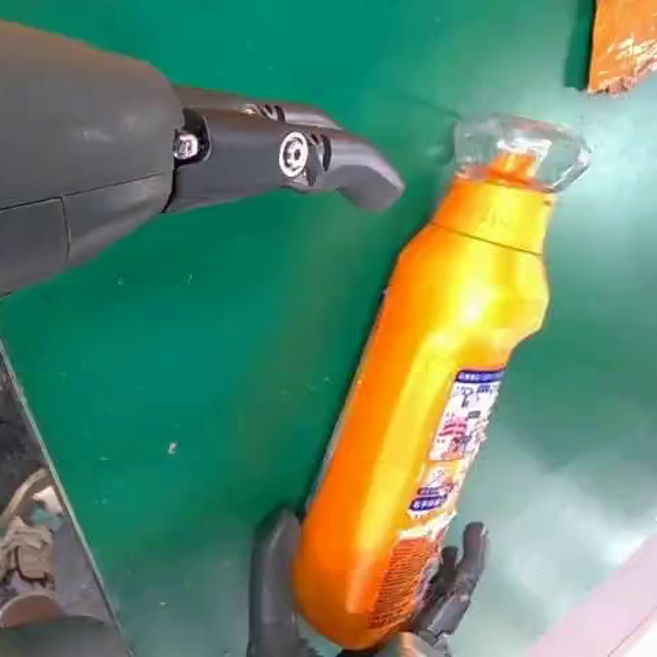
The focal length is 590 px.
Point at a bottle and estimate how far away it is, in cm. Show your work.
Pixel: (467, 297)
Edge pixels: (365, 353), (494, 403)
Size in the image = sqrt((494 - 365)^2 + (403 - 353)^2) = 138 px
True size: about 6.9 cm
Depth = focal length * true size / size in the image = 590 * 6.9 / 138 = 29.5 cm
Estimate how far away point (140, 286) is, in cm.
23.7
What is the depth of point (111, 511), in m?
0.28
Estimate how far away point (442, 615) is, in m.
0.38
